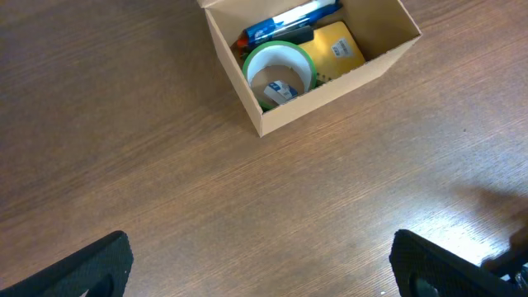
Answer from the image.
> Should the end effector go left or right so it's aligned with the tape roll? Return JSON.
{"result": "right"}
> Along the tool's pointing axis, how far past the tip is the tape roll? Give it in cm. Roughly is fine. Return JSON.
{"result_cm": 29}
